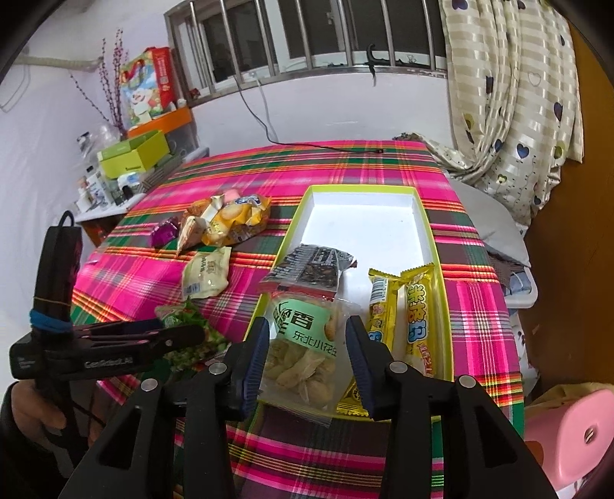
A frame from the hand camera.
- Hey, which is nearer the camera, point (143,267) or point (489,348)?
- From the camera's viewpoint, the closer of point (143,267) and point (489,348) is point (489,348).
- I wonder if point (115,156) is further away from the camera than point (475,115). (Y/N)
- Y.
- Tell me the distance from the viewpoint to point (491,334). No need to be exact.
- The camera sees point (491,334) at a depth of 6 inches.
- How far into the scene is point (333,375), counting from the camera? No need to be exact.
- In camera coordinates, point (333,375) has a depth of 5 inches.
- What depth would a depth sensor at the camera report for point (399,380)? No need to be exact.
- Point (399,380) sits 3 inches from the camera.
